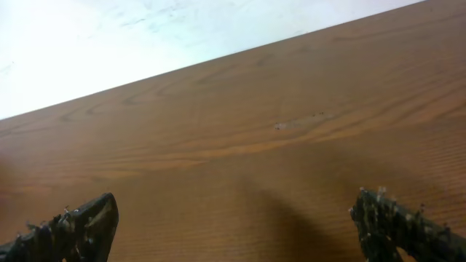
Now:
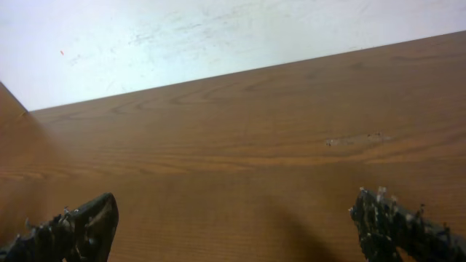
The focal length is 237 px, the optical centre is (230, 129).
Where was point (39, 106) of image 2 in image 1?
out of view
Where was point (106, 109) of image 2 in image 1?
[54, 118]
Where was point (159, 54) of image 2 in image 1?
[105, 54]
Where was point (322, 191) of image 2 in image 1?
[271, 174]
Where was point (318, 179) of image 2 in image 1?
[268, 163]
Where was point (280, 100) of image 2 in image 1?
[232, 89]
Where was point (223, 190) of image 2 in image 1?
[177, 187]
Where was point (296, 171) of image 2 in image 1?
[248, 158]
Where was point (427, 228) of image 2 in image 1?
on the gripper
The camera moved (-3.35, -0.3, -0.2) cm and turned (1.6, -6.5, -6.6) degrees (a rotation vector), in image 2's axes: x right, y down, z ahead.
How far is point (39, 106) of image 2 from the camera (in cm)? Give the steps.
In image 1: out of view, so can't triangulate
Depth ≈ 88.4 cm
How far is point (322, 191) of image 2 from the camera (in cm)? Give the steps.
In image 1: (271, 174)
Lens distortion: small
With the camera's turn undone = (271, 174) rotated by (-1.6, 6.5, 6.6) degrees = (294, 188)
Parallax in x = 294 - 322 = -28 px
Pixels from centre = 294 - 230 = 64 px
Depth = (focal length · move right - pixels from centre · move ahead) / parallax = (237 · (-3.35) - 64 · (-0.2)) / (-28) = (-793.95 - (-12.8)) / (-28) = -781.15 / (-28) = 27.9 cm
